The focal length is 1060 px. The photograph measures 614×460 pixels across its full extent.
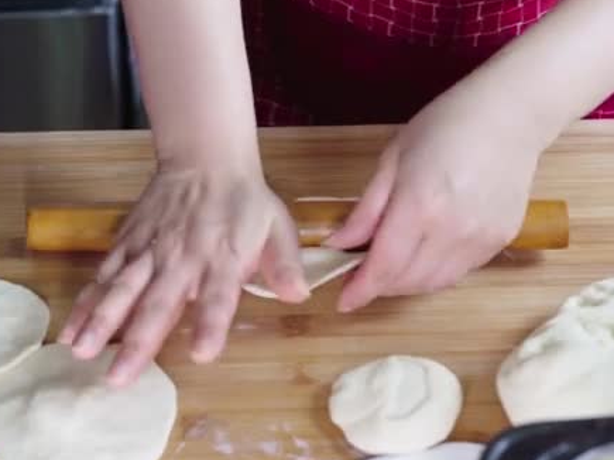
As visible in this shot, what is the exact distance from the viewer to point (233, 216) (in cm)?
87

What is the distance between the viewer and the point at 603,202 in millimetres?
1022

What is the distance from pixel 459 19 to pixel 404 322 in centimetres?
36

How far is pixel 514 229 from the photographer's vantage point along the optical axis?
890 mm

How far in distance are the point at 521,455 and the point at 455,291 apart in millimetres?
411

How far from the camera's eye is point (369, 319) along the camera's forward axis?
90cm

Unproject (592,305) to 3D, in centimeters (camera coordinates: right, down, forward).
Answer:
(24, 6, 89)

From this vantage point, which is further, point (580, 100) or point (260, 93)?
point (260, 93)

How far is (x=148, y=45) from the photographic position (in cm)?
93

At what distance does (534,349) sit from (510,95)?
0.69 ft

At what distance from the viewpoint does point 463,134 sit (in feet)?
2.83

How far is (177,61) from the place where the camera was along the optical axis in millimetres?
910

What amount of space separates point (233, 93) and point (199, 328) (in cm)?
21

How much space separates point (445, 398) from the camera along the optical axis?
0.81 metres

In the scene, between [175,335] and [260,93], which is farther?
[260,93]

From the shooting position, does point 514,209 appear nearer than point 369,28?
Yes

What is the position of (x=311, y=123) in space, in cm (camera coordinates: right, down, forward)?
(0, -12, 123)

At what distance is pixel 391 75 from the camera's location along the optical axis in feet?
3.74

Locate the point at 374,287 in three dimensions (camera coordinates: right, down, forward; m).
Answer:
(0.06, 0.05, 0.87)

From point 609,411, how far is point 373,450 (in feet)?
0.58

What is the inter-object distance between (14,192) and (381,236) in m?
0.39
